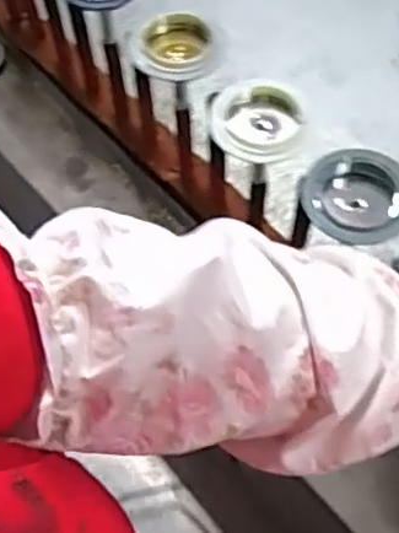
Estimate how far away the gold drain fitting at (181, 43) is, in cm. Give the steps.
Opposite edges: (128, 44), (222, 44)
True size ≈ 8.0 cm
Size in the image = 222 - 128 = 94 px
Focal length ≈ 750 px
Distance from the camera = focal length × true size / size in the image = 750 × 8.0 / 94 = 63.8 cm
